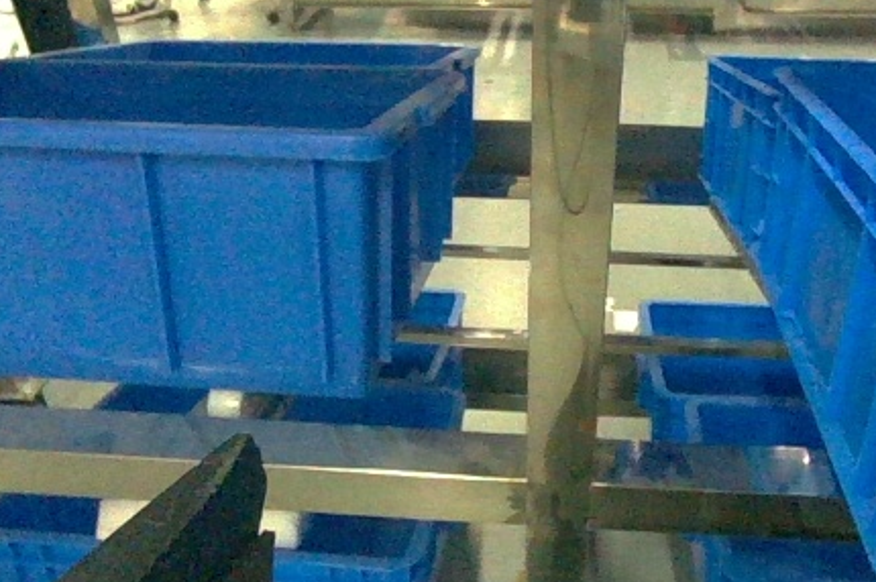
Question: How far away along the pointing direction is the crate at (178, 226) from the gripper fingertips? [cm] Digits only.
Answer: 35.1

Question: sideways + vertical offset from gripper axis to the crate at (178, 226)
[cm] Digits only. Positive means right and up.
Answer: -21.4, -15.8

